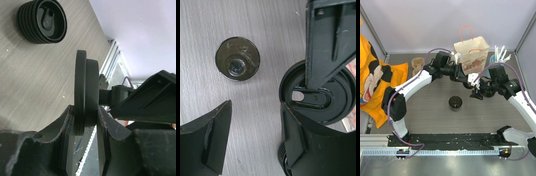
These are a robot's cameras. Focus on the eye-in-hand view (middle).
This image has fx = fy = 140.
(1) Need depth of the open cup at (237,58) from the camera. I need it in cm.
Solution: 36.9cm
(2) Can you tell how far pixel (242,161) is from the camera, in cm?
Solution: 36.3cm
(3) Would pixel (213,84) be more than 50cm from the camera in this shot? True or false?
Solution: false
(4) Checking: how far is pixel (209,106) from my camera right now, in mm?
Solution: 349mm
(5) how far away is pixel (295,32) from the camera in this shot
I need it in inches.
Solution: 16.4in
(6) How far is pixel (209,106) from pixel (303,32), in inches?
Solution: 13.2in
